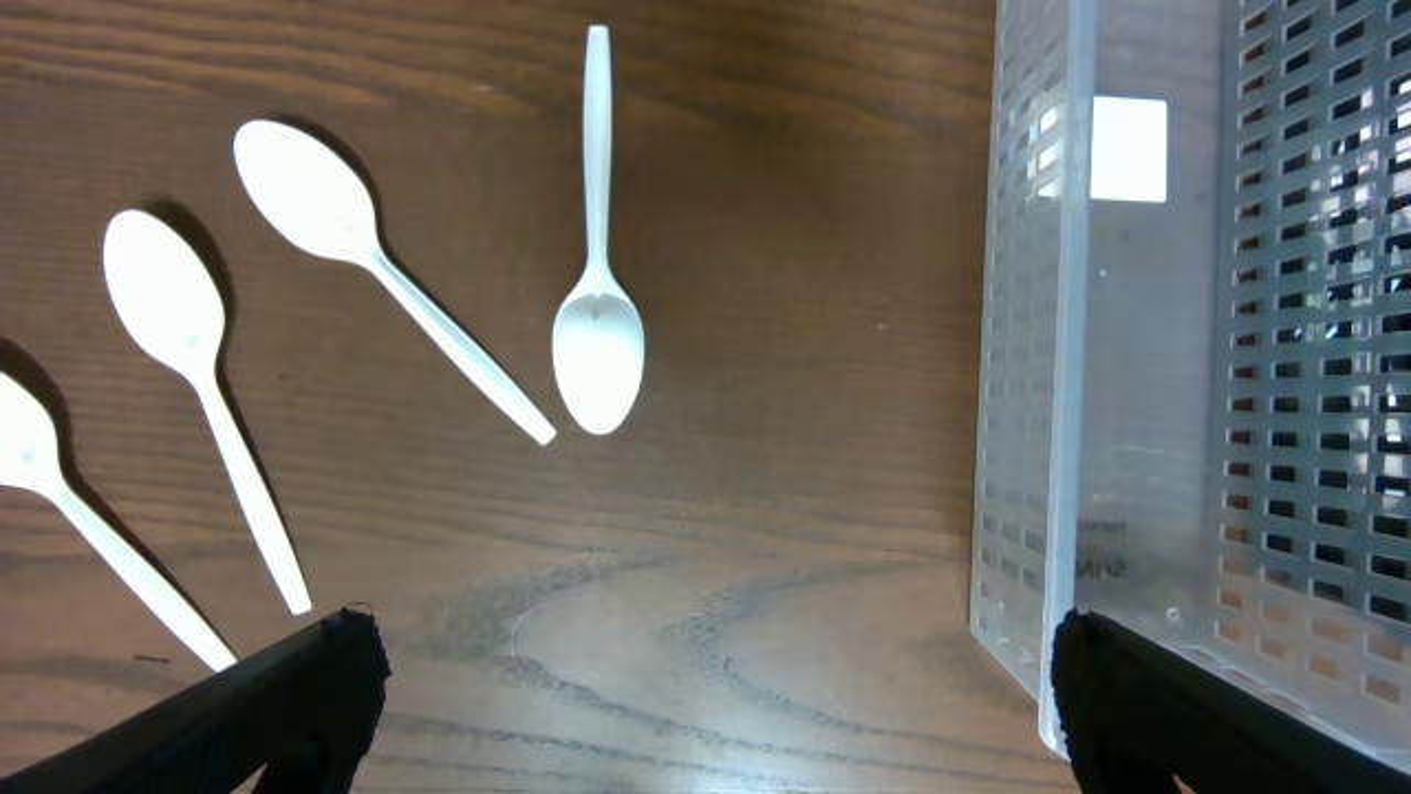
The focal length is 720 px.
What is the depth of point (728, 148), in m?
0.30
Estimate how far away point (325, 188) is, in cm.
28.7
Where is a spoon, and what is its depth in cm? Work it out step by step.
Position in the image: (311, 197)
Endpoints: (243, 127), (553, 437)
Size in the image = sqrt((553 - 243)^2 + (437 - 127)^2) = 438 px
Actual size: about 17.5 cm
Depth = focal length * actual size / size in the image = 720 * 17.5 / 438 = 28.8 cm
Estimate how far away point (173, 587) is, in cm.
28.5
